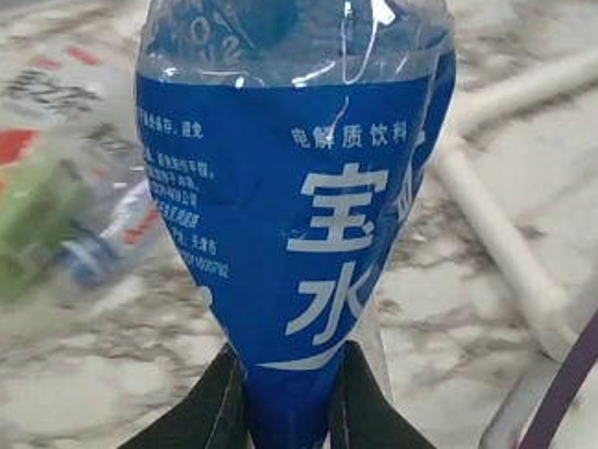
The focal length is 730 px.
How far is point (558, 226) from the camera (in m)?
0.529
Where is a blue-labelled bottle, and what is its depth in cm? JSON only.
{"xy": [294, 67], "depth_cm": 9.8}
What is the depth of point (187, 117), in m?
0.104
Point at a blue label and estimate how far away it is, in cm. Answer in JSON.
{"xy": [287, 187], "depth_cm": 10.1}
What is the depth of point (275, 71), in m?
0.098
